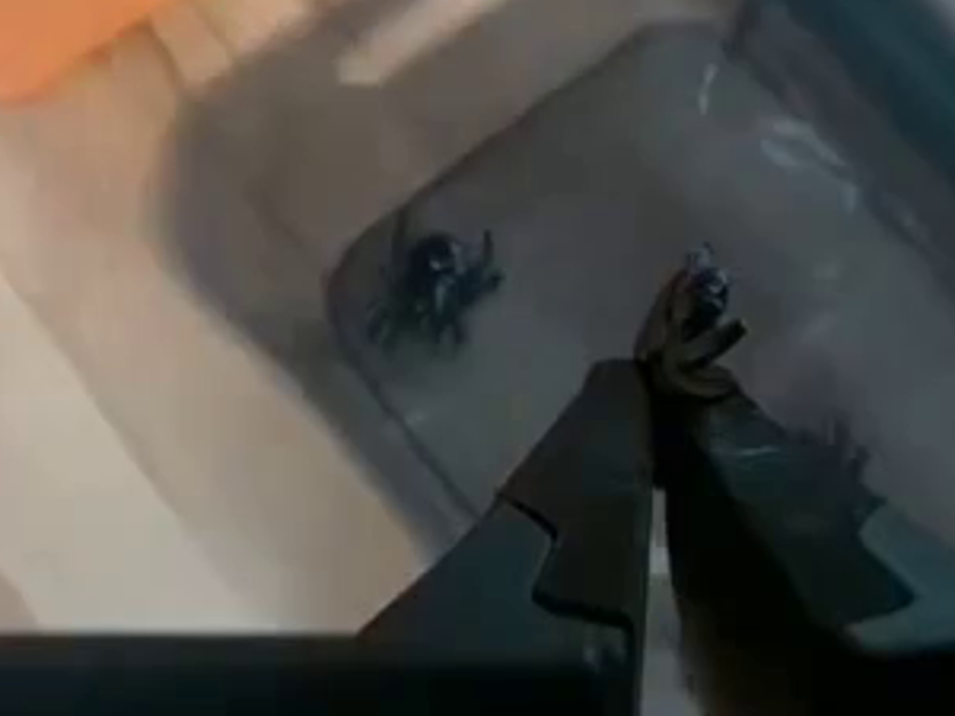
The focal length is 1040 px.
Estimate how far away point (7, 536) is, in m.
0.211
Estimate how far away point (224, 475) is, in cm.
21.7
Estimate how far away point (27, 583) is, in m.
0.209
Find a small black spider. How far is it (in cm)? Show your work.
Position in the image: (437, 275)
Endpoints: (424, 342), (450, 237)
Apparent span = sqrt((450 - 424)**2 + (342 - 237)**2) = 108 px
Real span ~ 2.4 cm
Depth = focal length * real span / apparent span = 1040 * 2.4 / 108 = 23.1 cm
